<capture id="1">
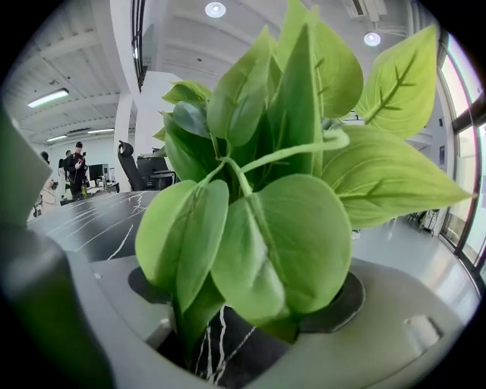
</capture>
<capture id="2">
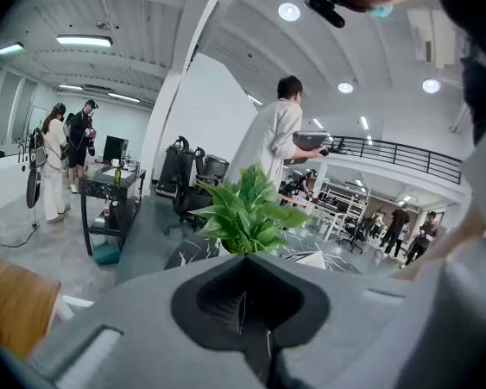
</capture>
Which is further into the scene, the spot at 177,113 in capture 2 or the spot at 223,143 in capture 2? spot at 223,143 in capture 2
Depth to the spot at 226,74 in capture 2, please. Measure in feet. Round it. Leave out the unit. 9
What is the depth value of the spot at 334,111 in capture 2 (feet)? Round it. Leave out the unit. 16
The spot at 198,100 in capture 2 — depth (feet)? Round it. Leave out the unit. 9
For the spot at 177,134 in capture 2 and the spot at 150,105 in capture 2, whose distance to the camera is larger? spot at 150,105 in capture 2
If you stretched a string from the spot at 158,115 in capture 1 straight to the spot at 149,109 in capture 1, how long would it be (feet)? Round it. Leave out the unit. 1
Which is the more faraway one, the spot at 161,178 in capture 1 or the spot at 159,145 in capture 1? spot at 159,145 in capture 1
